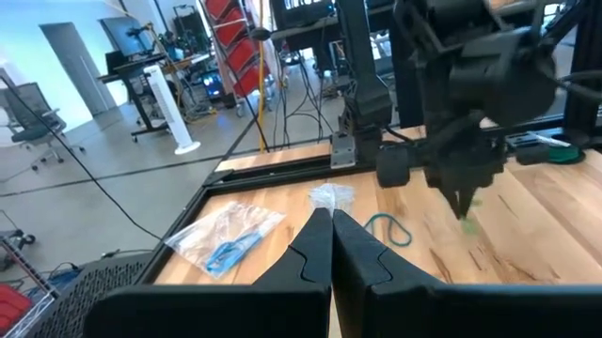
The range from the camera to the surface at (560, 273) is 0.327 m.
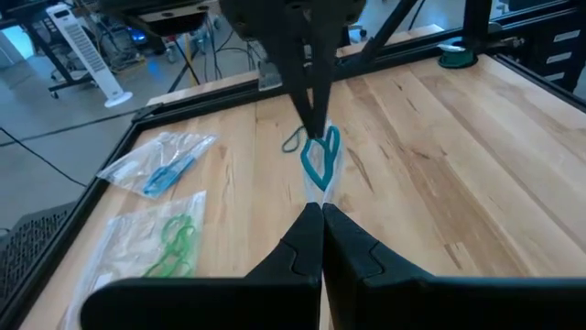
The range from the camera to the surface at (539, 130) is 0.374 m.
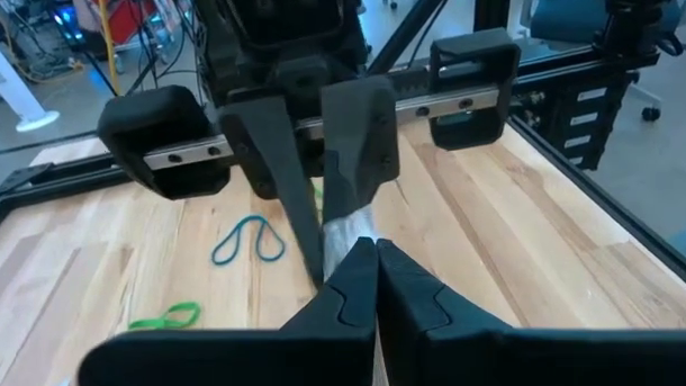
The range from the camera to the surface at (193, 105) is 0.171 m.
